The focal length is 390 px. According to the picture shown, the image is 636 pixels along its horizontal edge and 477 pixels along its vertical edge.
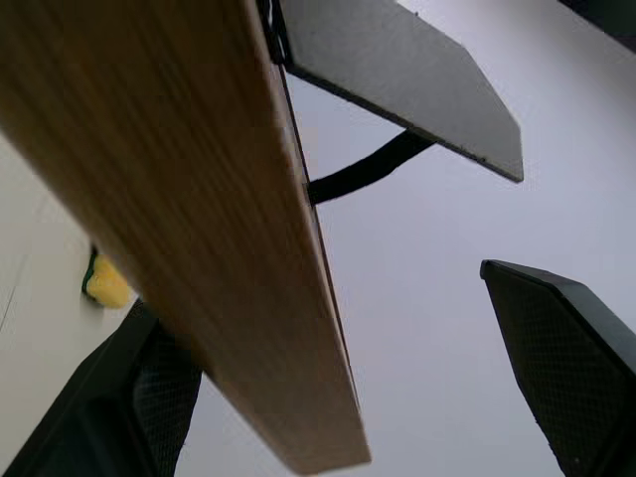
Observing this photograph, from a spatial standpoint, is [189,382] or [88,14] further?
[189,382]

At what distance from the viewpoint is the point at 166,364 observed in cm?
6.7

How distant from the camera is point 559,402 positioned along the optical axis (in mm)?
72

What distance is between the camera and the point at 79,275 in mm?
393

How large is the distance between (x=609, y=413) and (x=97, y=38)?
87 millimetres

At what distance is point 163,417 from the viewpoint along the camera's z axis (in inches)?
2.62

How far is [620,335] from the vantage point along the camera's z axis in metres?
0.064

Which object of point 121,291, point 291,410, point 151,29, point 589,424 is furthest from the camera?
point 121,291

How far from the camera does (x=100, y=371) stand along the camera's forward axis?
6.1 cm

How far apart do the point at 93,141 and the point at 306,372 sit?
57 millimetres

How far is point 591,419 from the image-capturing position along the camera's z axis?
6.4 cm

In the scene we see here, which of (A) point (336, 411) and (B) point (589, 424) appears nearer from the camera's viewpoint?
(B) point (589, 424)

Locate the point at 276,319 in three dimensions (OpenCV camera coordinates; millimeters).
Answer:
(-7, 14, 69)

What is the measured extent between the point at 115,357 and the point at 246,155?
0.133 ft

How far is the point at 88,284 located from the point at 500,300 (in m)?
0.385

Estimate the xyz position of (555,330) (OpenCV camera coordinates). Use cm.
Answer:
(4.5, 1.7, 7.2)

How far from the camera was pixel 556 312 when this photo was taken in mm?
71

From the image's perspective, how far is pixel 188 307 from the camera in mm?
66

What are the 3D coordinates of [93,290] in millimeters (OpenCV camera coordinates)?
(-212, 51, 375)

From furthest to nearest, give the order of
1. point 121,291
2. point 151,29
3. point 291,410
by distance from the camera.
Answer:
point 121,291
point 291,410
point 151,29

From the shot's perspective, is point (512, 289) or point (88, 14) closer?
point (88, 14)
